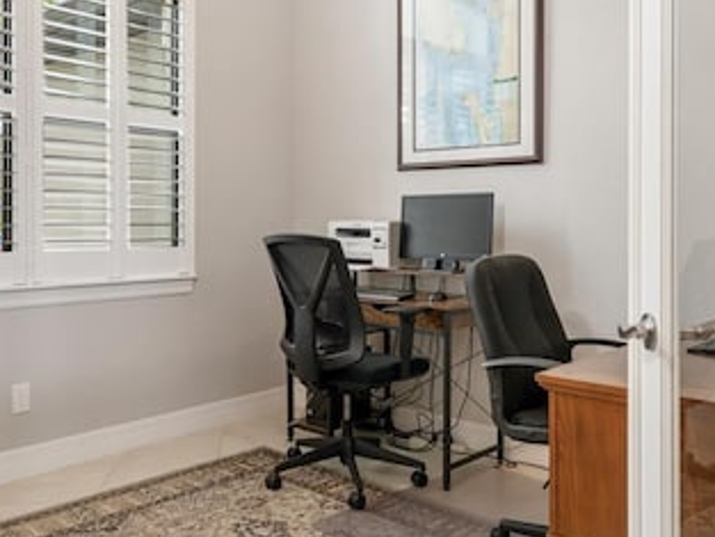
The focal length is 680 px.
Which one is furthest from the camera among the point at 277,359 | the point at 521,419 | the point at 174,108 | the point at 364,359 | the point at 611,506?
the point at 277,359

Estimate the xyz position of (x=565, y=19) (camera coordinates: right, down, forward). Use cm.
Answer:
(93, -114, 312)

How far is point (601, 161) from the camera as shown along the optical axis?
3064 mm

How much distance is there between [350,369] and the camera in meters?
2.93

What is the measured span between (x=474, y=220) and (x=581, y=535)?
72.4 inches

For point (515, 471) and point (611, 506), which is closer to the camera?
point (611, 506)

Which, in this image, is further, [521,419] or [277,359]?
[277,359]

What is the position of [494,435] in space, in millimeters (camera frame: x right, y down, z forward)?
(661, 812, 3484)

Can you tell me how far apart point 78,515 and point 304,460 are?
0.94 m

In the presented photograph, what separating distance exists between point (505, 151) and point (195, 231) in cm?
167

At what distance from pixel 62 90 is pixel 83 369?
51.8 inches

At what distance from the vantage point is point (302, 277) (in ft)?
9.55

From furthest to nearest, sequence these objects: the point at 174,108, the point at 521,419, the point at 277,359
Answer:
the point at 277,359 → the point at 174,108 → the point at 521,419

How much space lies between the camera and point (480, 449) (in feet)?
11.5

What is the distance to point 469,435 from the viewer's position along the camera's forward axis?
3.57 m

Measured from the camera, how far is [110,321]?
3282 mm

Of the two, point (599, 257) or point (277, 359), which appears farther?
point (277, 359)

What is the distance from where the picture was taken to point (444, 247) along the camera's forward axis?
133 inches

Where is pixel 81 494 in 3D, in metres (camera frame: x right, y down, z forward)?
(-1.15, 0.93, 2.80)

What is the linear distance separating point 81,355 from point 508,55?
2.49 meters

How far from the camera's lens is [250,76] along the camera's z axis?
3.90 m

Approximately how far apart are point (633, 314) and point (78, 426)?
270 cm

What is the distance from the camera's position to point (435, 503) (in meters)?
2.88
